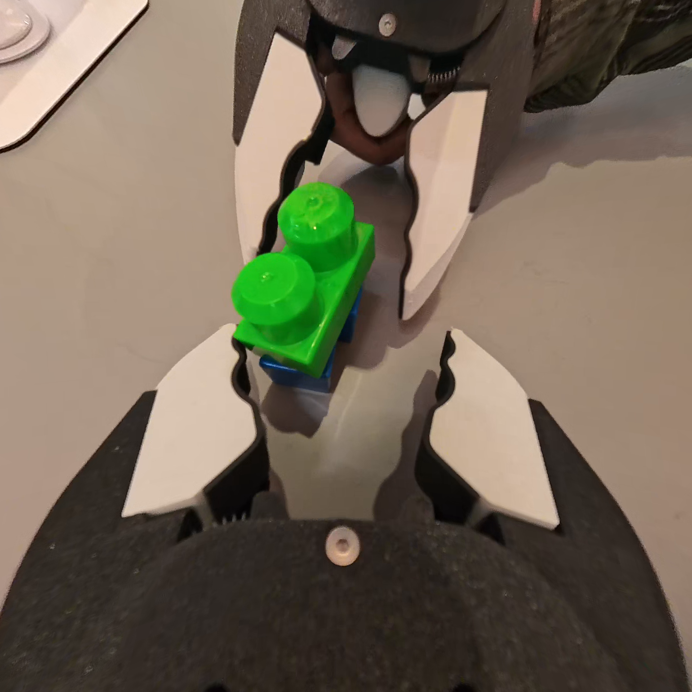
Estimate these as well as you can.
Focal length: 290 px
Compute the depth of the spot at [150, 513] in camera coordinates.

5.7cm.

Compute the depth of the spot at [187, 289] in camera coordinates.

17.5cm.

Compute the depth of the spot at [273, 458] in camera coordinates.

14.7cm.

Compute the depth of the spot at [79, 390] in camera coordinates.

15.2cm.

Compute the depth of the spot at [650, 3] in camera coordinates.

15.3cm.

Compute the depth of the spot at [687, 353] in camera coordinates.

17.9cm.

